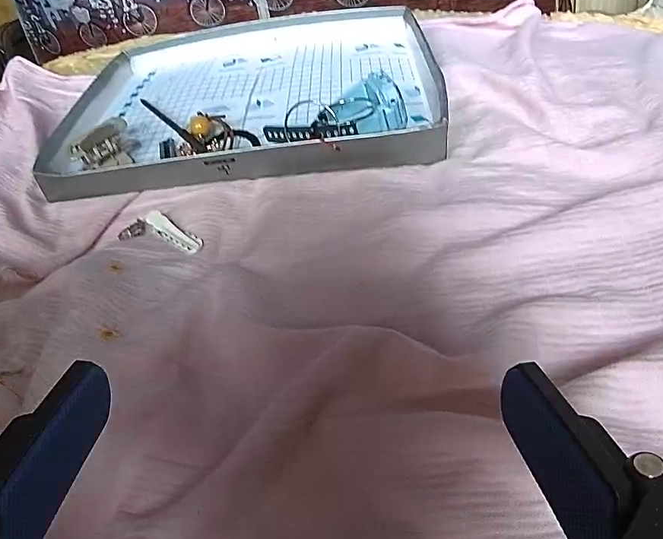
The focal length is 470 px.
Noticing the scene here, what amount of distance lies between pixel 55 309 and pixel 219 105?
0.261 m

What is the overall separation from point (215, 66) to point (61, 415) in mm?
470

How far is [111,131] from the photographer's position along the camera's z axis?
1.182ft

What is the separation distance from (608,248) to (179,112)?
1.253 feet

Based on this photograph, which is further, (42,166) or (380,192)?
(42,166)

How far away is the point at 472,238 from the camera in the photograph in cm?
25.7

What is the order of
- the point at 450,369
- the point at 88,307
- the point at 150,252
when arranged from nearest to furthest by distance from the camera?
1. the point at 450,369
2. the point at 88,307
3. the point at 150,252

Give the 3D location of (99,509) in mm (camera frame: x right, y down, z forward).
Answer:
(-92, 100, 156)

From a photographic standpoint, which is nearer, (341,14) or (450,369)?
(450,369)

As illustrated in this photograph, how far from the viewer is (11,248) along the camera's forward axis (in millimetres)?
307

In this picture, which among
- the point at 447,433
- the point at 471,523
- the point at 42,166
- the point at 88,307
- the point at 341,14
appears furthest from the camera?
the point at 341,14

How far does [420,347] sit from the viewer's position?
7.94 inches

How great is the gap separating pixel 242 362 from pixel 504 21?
453 millimetres

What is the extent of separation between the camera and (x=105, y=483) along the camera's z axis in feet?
0.534

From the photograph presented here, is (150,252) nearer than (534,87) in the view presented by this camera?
Yes

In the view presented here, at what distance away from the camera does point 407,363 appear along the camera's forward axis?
19.7 centimetres

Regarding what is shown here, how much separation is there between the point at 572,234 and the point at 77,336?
27.2 cm

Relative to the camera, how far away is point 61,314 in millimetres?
229

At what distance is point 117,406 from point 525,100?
349mm

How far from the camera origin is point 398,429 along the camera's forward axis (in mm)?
175

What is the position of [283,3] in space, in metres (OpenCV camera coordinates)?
(-0.113, -0.648, 1.008)

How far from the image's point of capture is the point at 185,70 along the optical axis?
1.572 ft

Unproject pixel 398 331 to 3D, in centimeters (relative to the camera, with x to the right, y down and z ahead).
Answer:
(3.2, 2.9, 22.0)
